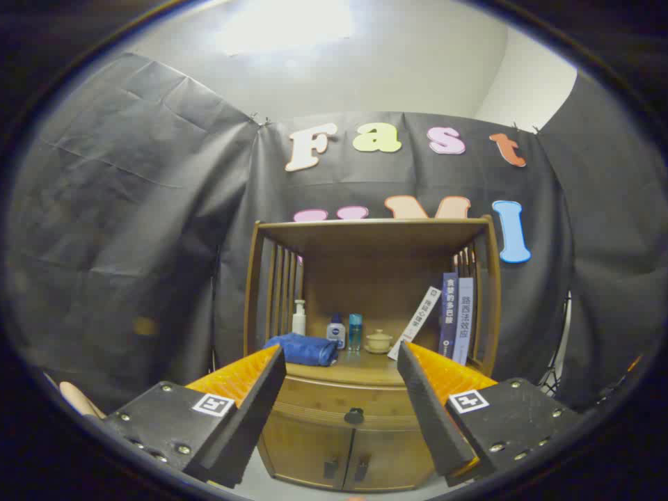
The estimated depth of the drawer at (317, 403) from the camera is 0.37 m.
In this image, the depth of the small lidded cup at (378, 341) is roughly 0.62 m.
The estimated depth of point (216, 335) from the camera is 0.78 m.
